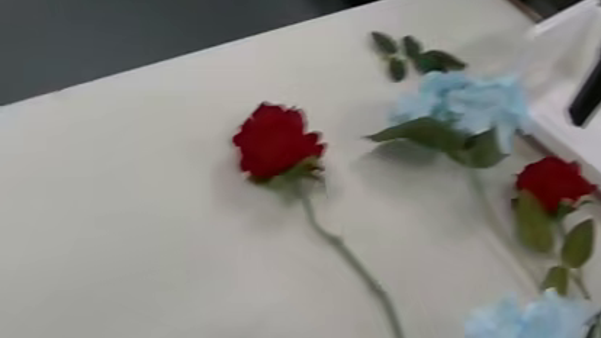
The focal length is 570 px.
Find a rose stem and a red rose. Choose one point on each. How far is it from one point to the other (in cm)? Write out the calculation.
Rose stem: pixel (340, 245), depth ≈ 54.3 cm
Red rose: pixel (269, 142), depth ≈ 52.6 cm
Difference across the image ≈ 11.7 cm
Depth difference = 54.3 − 52.6 = 1.7 cm
Straight-line distance = √(difference across the image² + depth difference²) = √(11.7² + 1.7²) = 11.8 cm
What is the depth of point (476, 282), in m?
0.573
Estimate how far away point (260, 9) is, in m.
2.123
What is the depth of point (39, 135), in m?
0.505
